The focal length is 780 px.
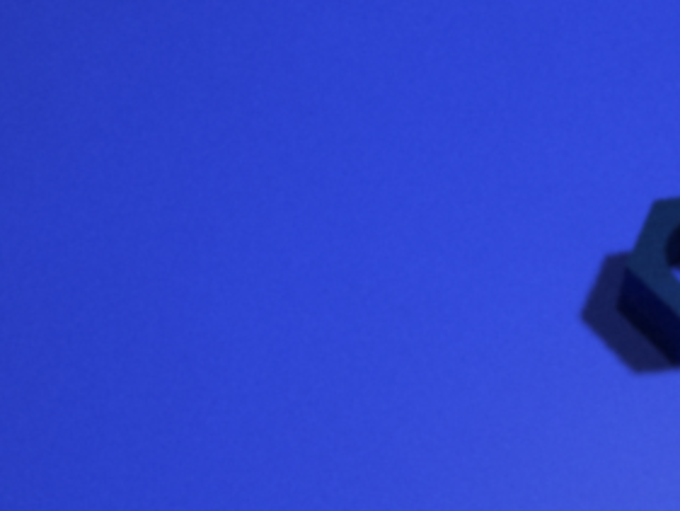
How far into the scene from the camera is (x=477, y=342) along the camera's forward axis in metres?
0.21

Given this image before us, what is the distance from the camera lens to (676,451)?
0.591ft

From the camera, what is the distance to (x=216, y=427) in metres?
0.21

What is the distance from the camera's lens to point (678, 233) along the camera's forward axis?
0.20 metres

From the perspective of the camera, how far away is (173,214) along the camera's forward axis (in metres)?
0.26

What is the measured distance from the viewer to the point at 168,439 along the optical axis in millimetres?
208
